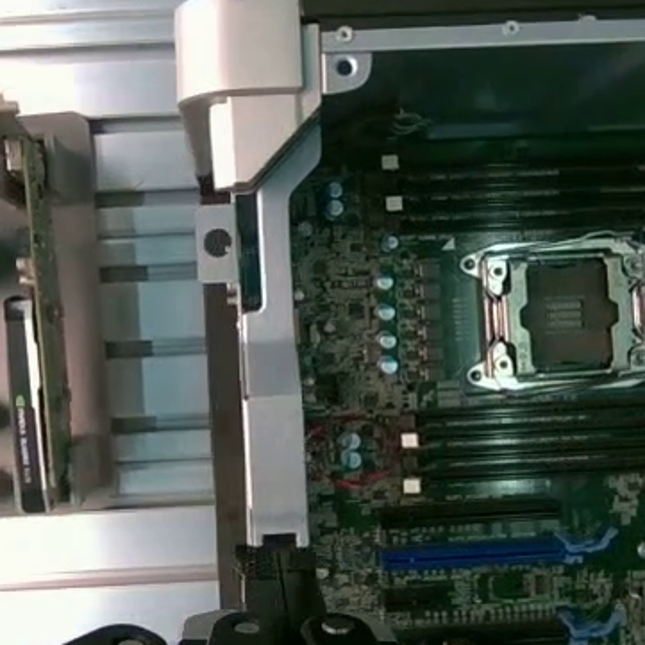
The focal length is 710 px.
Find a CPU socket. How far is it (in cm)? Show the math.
Position in the image: (563, 302)
Opposite edges: (558, 242), (568, 386)
Apparent size = √((568 − 558)² + (386 − 242)²) = 144 px
Physical size ≈ 7.3 cm
Distance from the camera = focal length × physical size ÷ apparent size = 710 × 7.3 ÷ 144 = 36.0 cm
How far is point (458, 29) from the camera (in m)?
0.208
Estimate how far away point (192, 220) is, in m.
0.373
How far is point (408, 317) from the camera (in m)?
0.353
